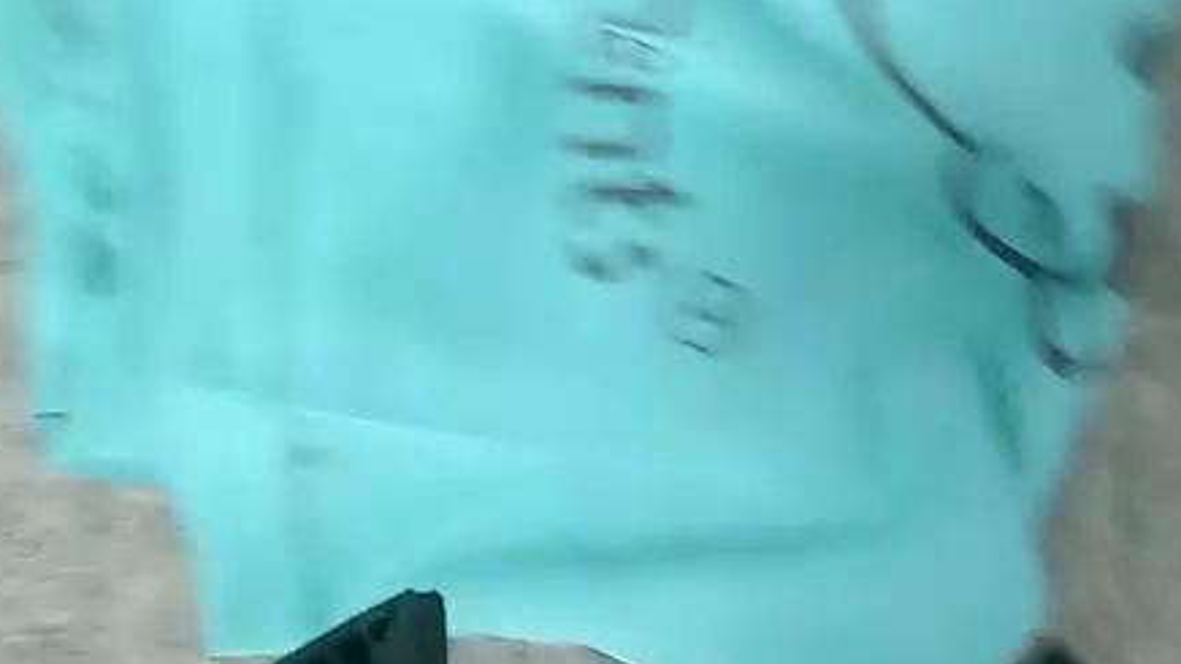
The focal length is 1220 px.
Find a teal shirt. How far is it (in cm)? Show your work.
Position in the image: (529, 185)
Edge pixels: (28, 264), (1109, 264)
Apparent span = 1109 - 28 = 1081 px
True span ≈ 18.3 cm
Depth = focal length × true span / apparent span = 1220 × 18.3 / 1081 = 20.7 cm
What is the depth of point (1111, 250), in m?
0.209
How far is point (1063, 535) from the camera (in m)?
0.226
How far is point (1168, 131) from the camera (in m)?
0.202
